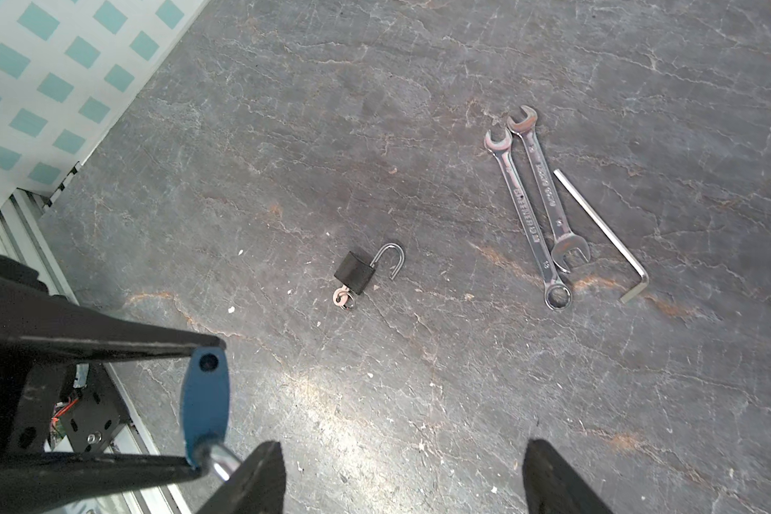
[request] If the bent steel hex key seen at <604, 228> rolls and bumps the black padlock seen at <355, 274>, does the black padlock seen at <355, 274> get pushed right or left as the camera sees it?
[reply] left
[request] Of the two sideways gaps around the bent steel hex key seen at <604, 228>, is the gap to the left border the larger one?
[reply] yes
